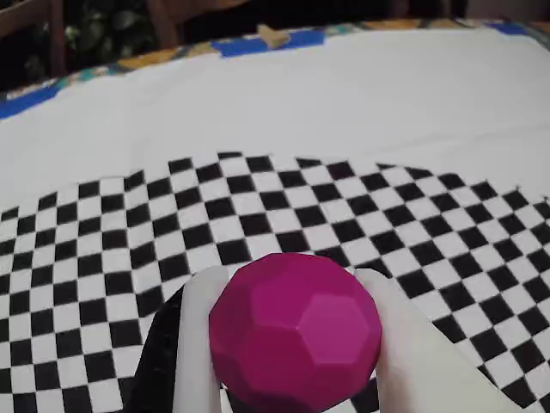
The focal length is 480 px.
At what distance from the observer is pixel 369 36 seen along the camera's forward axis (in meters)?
0.562

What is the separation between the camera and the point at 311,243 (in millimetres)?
310

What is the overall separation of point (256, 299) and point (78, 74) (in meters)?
0.526

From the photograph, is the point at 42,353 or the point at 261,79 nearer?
the point at 42,353

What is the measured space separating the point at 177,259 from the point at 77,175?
144 millimetres

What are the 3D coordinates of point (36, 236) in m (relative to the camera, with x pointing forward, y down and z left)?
(0.306, 0.025, 0.211)

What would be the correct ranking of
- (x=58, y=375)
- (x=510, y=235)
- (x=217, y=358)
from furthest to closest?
1. (x=510, y=235)
2. (x=58, y=375)
3. (x=217, y=358)

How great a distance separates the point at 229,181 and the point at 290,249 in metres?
0.079

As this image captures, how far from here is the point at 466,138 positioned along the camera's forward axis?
1.319 feet

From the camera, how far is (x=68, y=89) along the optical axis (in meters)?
0.472

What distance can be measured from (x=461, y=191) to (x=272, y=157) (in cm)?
15.1

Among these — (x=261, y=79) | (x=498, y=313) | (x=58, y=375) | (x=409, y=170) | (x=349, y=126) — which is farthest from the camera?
(x=261, y=79)

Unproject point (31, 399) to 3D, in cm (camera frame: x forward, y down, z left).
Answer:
(20.8, 11.8, 16.6)

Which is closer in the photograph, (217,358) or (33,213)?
(217,358)

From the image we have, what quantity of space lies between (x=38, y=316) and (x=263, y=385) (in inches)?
9.68

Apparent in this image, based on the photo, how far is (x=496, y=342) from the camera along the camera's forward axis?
9.83 inches

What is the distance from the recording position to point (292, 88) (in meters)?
0.457

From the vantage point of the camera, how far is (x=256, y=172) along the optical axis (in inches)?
14.07

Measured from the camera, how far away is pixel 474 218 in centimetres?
32.8

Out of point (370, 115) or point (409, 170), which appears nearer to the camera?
point (409, 170)

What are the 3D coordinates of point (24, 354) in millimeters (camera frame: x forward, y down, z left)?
(231, 97, 181)

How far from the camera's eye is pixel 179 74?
1.585 feet

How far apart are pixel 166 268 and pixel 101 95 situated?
0.269m
